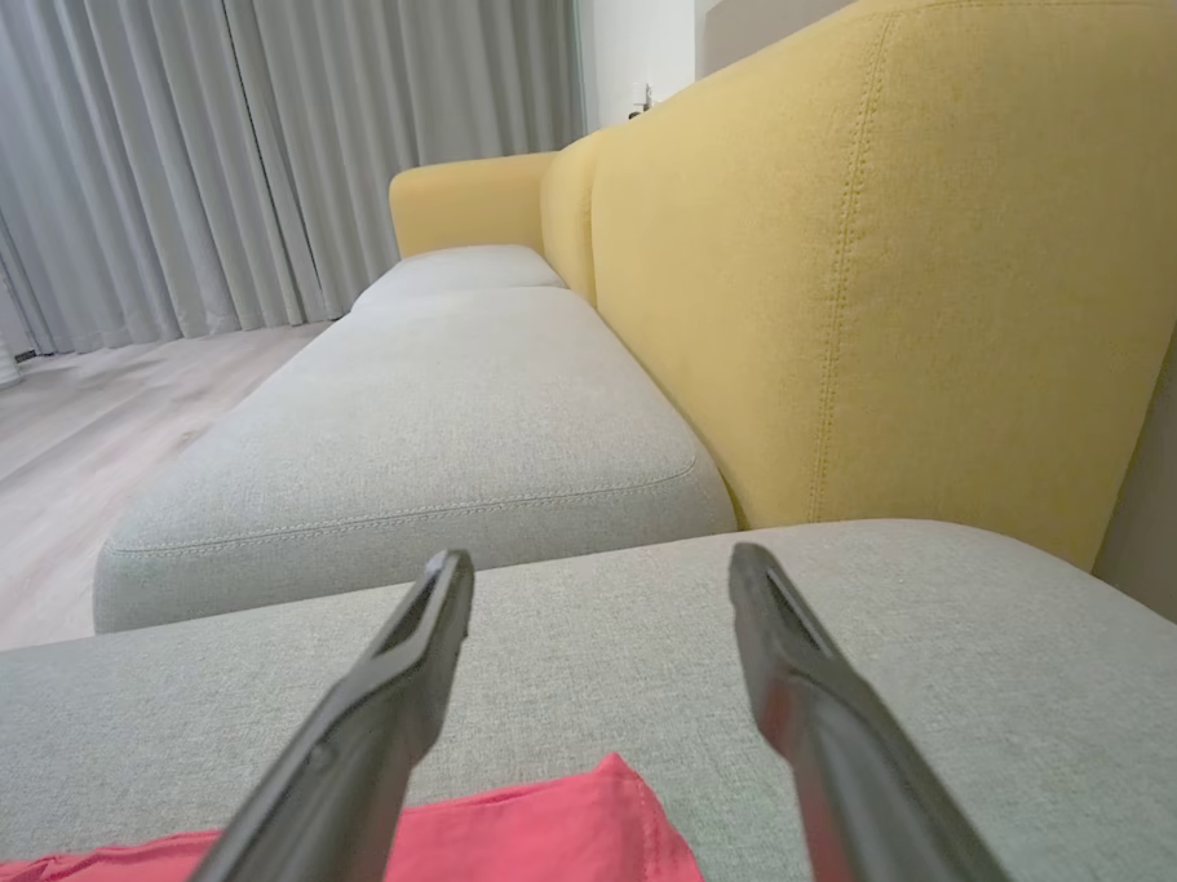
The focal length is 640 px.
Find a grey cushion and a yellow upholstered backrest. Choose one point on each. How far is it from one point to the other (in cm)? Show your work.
Grey cushion: pixel (468, 428), depth ≈ 59.9 cm
Yellow upholstered backrest: pixel (898, 208), depth ≈ 39.9 cm
Gap in the image plane ≈ 33.0 cm
Depth gap = 59.9 − 39.9 = 20.0 cm
Straight-line distance = √(gap in the image plane² + depth gap²) = √(33.0² + 20.0²) = 38.6 cm
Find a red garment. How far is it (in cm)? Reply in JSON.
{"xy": [554, 854], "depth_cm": 17.5}
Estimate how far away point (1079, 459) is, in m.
0.492
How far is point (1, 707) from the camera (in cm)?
27.6
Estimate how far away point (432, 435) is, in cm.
59.2
